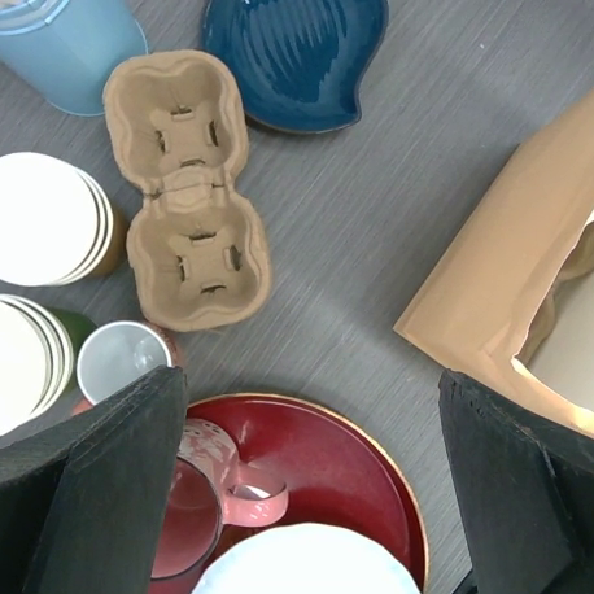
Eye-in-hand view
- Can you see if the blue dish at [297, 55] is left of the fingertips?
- Yep.
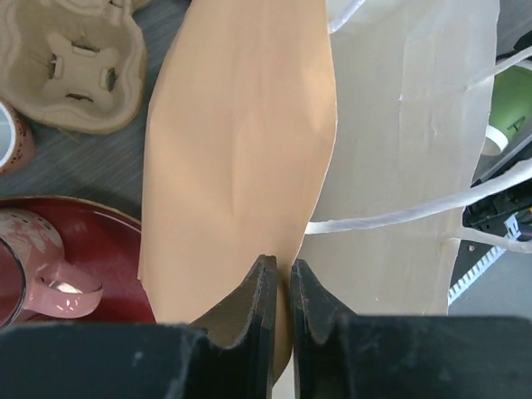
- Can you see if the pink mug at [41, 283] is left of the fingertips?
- Yep.
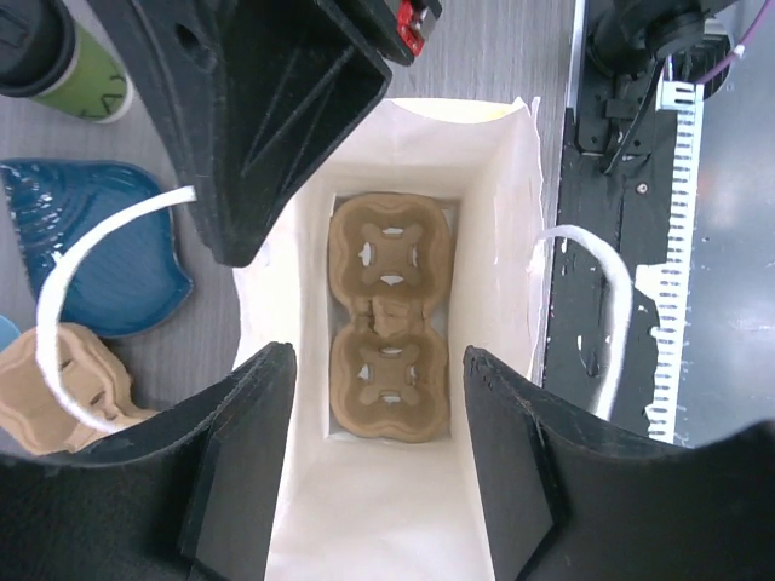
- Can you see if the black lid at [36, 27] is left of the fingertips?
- Yep.
